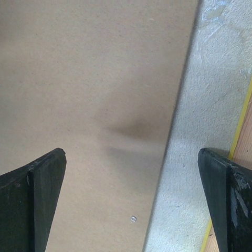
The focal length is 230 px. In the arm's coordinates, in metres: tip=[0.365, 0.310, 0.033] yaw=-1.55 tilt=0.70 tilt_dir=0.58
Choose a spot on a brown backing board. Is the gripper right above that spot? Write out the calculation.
Brown backing board: pixel (38, 69)
Spot straight below the gripper: (142, 143)
Error right in the image ≈ -0.088 m
Error up in the image ≈ 0.050 m
Image right, in the arm's axes = (cos(yaw), sin(yaw)) = (cos(-1.55), sin(-1.55)) = (0.021, -1.000)
Image up, in the arm's axes = (-sin(yaw), cos(yaw)) = (1.000, 0.021)
Move = error right × image right + error up × image up = -0.088 × (0.021, -1.000) + 0.050 × (1.000, 0.021) = (0.048, 0.089) m
New position = tip + move = (0.365, 0.310) + (0.048, 0.089) = (0.413, 0.399) m
Distance to move = √(0.048² + 0.089²) = 0.101 m
Lined up (within 0.02 m)? 0.101 ≥ 0.02, so no
